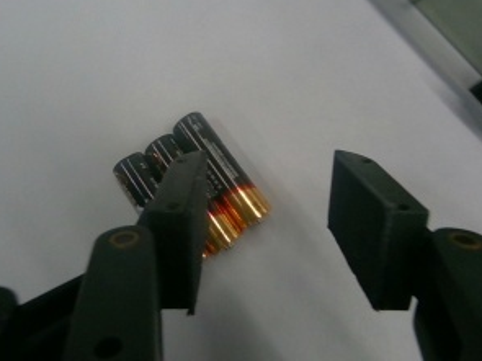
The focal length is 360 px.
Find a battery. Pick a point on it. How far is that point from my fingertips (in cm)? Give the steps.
Where the fingertips would meet: pixel (264, 185), depth ≈ 11.2 cm
Battery: pixel (237, 193), depth ≈ 13.2 cm
Ahead = object depth - fingertip depth = 13.2 - 11.2 = 2.0 cm
Right of the fingertips ≈ -0.8 cm
Down from the fingertips ≈ 0.4 cm
Straight-line distance = √(ahead² + right² + down²) = √(2.0² + (-0.8)² + 0.4²) = 2.2 cm
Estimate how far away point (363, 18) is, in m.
0.159
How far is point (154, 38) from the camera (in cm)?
16.2
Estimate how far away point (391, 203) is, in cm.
7.2
